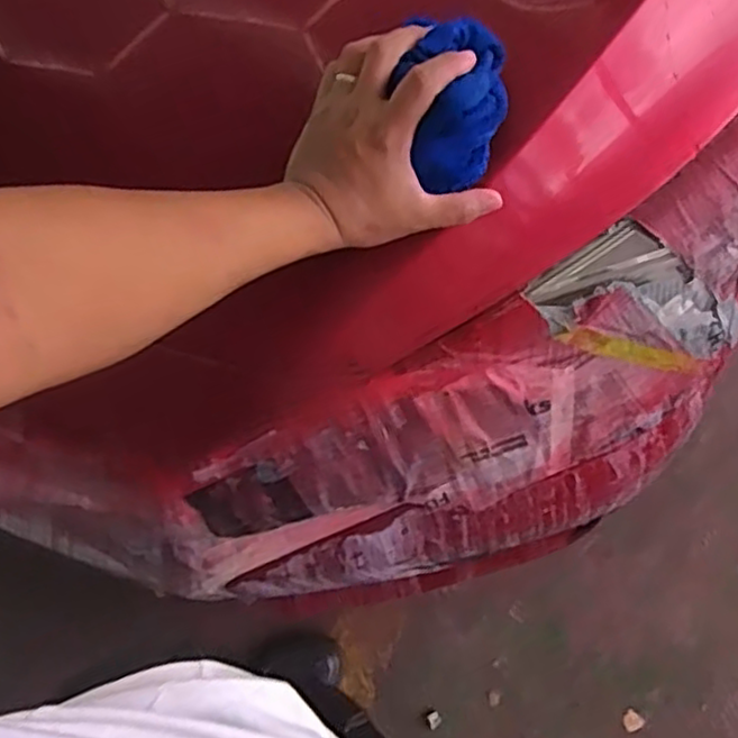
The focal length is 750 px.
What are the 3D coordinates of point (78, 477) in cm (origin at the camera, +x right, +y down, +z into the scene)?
(-25.4, 9.2, 71.4)

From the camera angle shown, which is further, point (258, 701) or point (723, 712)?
point (723, 712)

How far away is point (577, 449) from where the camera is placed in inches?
25.36

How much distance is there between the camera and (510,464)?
639mm

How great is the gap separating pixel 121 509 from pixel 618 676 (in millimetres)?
854

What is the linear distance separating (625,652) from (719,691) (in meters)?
0.147

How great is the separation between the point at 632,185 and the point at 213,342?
35.2cm

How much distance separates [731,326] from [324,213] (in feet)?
1.096

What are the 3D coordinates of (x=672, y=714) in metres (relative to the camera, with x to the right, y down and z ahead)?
(0.466, 0.521, 1.178)

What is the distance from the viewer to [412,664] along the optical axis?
4.191 ft

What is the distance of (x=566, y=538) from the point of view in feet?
3.320

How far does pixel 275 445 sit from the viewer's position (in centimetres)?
63.9

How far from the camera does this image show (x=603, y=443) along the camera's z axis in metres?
0.647

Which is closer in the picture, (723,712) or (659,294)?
(659,294)

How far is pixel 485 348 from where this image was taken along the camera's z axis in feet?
1.906

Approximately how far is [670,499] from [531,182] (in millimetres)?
918

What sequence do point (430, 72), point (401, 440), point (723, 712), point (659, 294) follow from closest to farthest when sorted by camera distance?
point (430, 72) < point (659, 294) < point (401, 440) < point (723, 712)

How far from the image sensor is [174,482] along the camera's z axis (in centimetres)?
67.9

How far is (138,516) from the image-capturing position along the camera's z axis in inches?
28.55

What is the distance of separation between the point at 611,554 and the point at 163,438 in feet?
2.920

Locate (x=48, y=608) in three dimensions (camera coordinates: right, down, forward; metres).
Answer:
(-0.369, 0.273, 0.965)

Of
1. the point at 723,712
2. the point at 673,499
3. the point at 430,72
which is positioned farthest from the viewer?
the point at 673,499

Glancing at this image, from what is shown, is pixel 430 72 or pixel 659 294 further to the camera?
pixel 659 294
